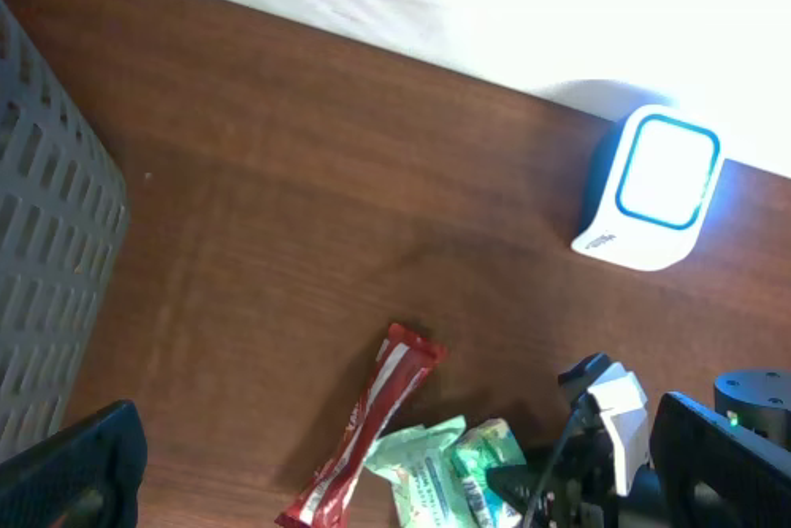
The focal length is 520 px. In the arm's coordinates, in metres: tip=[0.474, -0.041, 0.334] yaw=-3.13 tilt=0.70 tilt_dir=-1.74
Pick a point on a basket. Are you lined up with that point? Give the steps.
Basket: pixel (11, 218)
Going straight down, the gripper lands at: (340, 378)
Offset right in the picture: about -0.170 m
Offset up in the picture: about 0.081 m
Picture right, in the arm's axes = (cos(yaw), sin(yaw)) = (cos(-3.13), sin(-3.13)) = (-1.000, -0.012)
Picture up, in the arm's axes = (-sin(yaw), cos(yaw)) = (0.012, -1.000)
Move = offset right * picture right + offset up * picture up = -0.170 * (-1.000, -0.012) + 0.081 * (0.012, -1.000) = (0.171, -0.079) m
Goal = tip + move = (0.474, -0.041) + (0.171, -0.079) = (0.645, -0.120) m
Distance to move = sqrt(0.171^2 + (-0.079)^2) = 0.188 m
Lined up (within 0.02 m)? 0.188 >= 0.02, so no
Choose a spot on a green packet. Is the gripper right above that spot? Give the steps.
Green packet: pixel (409, 459)
Going straight down, the gripper lands at: (340, 378)
Offset right in the picture: about 0.055 m
Offset up in the picture: about -0.061 m
Picture right, in the arm's axes = (cos(yaw), sin(yaw)) = (cos(-3.13), sin(-3.13)) = (-1.000, -0.012)
Picture up, in the arm's axes = (-sin(yaw), cos(yaw)) = (0.012, -1.000)
Move = offset right * picture right + offset up * picture up = 0.055 * (-1.000, -0.012) + (-0.061) * (0.012, -1.000) = (-0.056, 0.060) m
Goal = tip + move = (0.474, -0.041) + (-0.056, 0.060) = (0.418, 0.019) m
Distance to move = sqrt((-0.056)^2 + 0.060^2) = 0.082 m
Lined up (within 0.02 m)? 0.082 >= 0.02, so no
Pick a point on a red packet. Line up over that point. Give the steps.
Red packet: pixel (409, 355)
Going straight down, the gripper lands at: (340, 378)
Offset right in the picture: about 0.058 m
Offset up in the picture: about 0.019 m
Picture right, in the arm's axes = (cos(yaw), sin(yaw)) = (cos(-3.13), sin(-3.13)) = (-1.000, -0.012)
Picture up, in the arm's axes = (-sin(yaw), cos(yaw)) = (0.012, -1.000)
Move = offset right * picture right + offset up * picture up = 0.058 * (-1.000, -0.012) + 0.019 * (0.012, -1.000) = (-0.058, -0.020) m
Goal = tip + move = (0.474, -0.041) + (-0.058, -0.020) = (0.416, -0.061) m
Distance to move = sqrt((-0.058)^2 + (-0.020)^2) = 0.061 m
Lined up before the move (within 0.02 m)? 0.061 >= 0.02, so no
